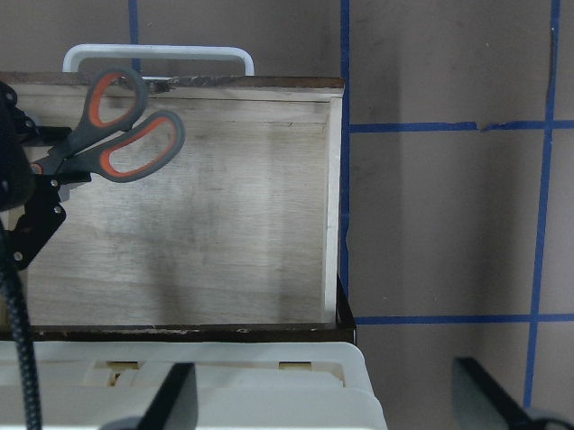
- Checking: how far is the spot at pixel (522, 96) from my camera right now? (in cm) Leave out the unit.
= 47.5
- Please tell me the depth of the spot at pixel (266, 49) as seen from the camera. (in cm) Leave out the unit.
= 47.5
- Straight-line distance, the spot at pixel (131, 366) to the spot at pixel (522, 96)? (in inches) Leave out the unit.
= 18.9
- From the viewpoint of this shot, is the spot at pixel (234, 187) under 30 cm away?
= No
